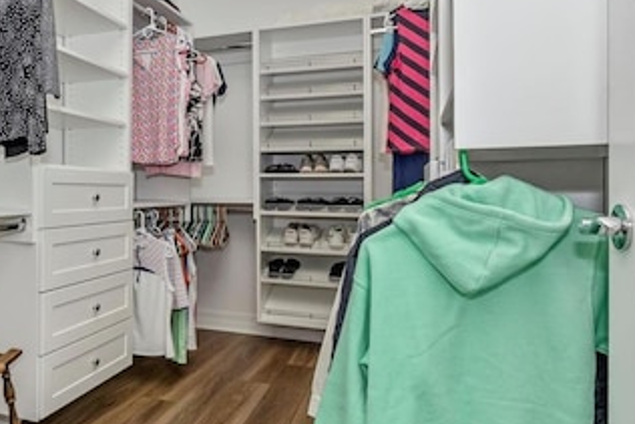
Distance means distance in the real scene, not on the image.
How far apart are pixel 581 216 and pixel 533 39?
1.18ft

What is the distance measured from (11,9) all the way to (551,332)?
166 cm

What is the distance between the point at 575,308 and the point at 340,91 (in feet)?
7.60

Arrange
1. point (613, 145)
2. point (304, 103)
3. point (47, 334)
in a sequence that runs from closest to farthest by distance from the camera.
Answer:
point (613, 145)
point (47, 334)
point (304, 103)

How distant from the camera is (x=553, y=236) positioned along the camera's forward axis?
1.10 m

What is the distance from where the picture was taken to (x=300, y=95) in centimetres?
324

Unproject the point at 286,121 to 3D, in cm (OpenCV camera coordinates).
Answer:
(-22, -56, 332)

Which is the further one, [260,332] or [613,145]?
[260,332]

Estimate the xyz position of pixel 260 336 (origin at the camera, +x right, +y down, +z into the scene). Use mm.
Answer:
(-408, 828, 3560)

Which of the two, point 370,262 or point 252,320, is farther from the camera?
point 252,320

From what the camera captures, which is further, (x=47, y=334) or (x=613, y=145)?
(x=47, y=334)

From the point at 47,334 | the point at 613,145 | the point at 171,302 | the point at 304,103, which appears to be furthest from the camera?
the point at 304,103

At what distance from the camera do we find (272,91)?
3433 mm

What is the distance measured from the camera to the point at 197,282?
3.71 meters

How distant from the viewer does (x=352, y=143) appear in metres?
3.28

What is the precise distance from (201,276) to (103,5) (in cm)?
200

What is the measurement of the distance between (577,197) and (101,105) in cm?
194

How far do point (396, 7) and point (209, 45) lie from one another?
124 centimetres

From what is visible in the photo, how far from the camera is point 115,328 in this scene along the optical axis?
87.8 inches

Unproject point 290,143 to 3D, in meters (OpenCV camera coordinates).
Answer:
(-0.20, -0.43, 3.39)

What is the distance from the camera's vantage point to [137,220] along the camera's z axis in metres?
2.72

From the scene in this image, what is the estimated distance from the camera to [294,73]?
11.1 feet

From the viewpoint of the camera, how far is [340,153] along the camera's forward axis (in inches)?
131
